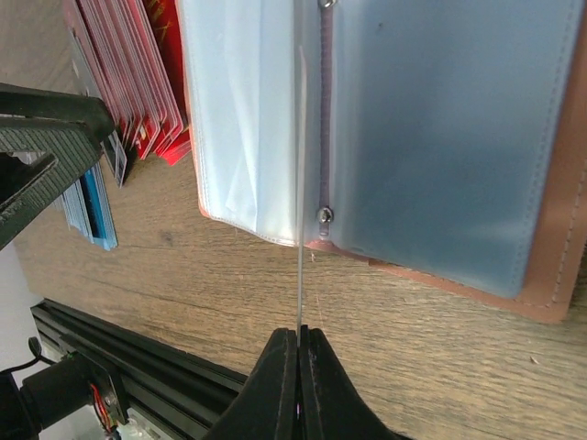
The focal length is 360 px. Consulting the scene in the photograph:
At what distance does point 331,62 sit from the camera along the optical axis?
0.109m

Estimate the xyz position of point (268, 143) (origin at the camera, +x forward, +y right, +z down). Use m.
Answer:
(0.129, -0.008, -0.028)

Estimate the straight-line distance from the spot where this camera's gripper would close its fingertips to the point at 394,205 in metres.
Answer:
0.052

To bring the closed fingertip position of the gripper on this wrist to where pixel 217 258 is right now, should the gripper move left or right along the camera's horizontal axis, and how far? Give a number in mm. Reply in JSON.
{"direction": "left", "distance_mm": 43}

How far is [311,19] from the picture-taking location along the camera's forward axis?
109mm

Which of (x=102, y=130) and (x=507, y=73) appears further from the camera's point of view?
(x=102, y=130)

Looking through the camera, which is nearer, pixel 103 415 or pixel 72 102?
pixel 72 102

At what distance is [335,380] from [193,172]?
154 millimetres

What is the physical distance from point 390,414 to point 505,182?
0.108 m

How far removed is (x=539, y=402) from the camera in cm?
10.7

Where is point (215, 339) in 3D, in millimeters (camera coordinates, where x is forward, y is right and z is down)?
(228, -49, 76)

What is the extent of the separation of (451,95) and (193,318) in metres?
0.207

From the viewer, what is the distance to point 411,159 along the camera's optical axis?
10.4 centimetres

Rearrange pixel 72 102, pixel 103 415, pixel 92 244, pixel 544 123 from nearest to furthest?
1. pixel 544 123
2. pixel 72 102
3. pixel 92 244
4. pixel 103 415

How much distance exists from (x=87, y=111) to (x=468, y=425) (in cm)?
19.7

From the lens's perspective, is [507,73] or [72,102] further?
[72,102]

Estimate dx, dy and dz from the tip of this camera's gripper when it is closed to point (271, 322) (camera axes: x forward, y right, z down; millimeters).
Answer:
(88, -12, 18)

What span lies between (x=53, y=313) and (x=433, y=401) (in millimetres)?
635

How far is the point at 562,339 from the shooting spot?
9.8cm

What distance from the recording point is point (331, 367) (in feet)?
0.230

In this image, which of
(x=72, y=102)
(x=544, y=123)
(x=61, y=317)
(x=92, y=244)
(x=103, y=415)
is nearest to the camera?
(x=544, y=123)

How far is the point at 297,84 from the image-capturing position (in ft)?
0.378

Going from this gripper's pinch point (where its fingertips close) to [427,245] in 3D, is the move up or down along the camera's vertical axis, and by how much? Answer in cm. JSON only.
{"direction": "up", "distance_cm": 2.7}

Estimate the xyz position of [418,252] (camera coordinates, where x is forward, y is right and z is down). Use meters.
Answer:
(0.110, 0.039, 0.010)

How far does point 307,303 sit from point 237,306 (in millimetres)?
55

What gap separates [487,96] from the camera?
8.7 centimetres

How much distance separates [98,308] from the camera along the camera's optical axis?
0.375 m
